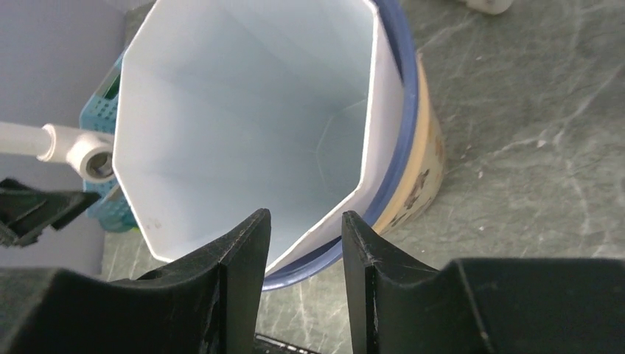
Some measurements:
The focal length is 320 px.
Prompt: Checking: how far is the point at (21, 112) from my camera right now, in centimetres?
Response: 67.4 cm

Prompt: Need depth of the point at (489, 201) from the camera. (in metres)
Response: 0.398 m

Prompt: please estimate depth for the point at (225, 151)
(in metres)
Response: 0.338 m

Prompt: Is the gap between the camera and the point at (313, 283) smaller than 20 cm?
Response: nope

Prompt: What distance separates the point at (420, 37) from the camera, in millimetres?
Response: 459 mm

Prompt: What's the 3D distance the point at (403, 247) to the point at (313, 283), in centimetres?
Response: 15.7 cm

